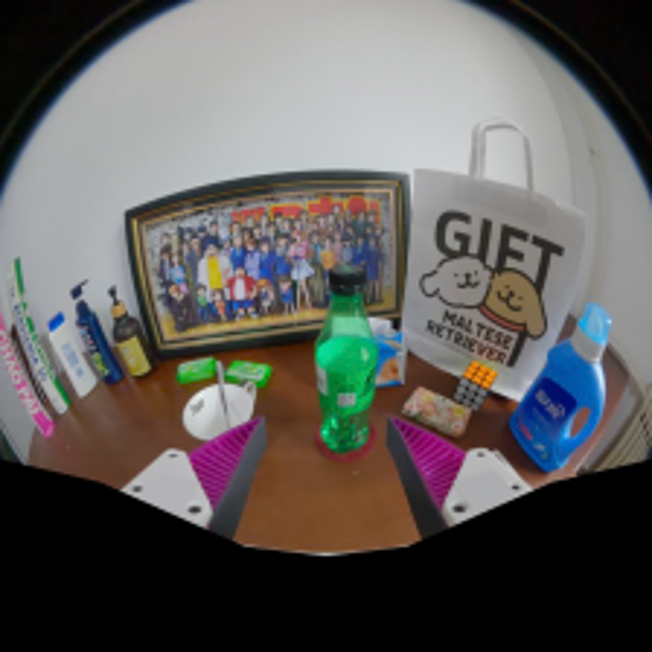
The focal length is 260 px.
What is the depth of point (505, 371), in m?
0.356
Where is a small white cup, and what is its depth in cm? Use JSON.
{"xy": [205, 417], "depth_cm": 30.1}
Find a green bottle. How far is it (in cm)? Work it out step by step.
Position in the image: (347, 350)
Edge pixels: (315, 359), (376, 359)
Size in pixels = 376 - 315 = 61 px
Real size ~ 5.8 cm
Distance from the camera = focal length * real size / size in pixels = 260 * 5.8 / 61 = 24.7 cm
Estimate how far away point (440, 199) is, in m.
0.343
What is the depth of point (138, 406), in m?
0.382
